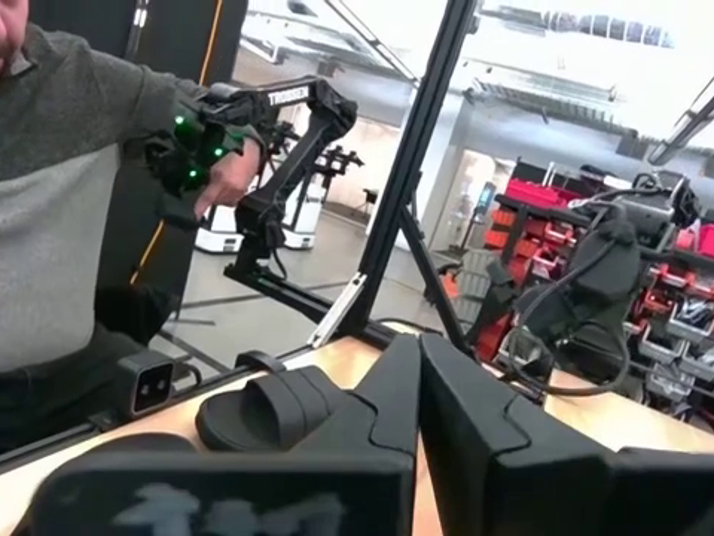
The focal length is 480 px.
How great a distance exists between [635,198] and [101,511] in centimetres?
61.1

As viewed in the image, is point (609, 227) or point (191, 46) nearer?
point (609, 227)

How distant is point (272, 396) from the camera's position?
1.425ft

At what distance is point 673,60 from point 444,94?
327.2 cm

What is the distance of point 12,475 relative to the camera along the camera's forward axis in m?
0.329

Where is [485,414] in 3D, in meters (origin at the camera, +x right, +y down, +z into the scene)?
(0.018, 0.020, 0.067)

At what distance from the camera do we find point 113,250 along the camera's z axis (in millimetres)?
2051

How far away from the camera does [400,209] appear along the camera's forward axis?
2.481 feet

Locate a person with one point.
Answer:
(11, 224)

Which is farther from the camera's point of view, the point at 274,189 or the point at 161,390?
the point at 274,189

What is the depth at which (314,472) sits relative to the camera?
0.113ft

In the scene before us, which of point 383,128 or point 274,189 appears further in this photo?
point 383,128

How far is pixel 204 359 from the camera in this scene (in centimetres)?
216.5

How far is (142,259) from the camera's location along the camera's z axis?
2.193 meters

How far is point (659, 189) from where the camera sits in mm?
552

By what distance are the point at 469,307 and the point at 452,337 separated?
6.295ft

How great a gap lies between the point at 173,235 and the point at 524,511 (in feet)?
7.938

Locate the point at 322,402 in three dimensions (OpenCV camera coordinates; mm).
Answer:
(-31, 123, 440)
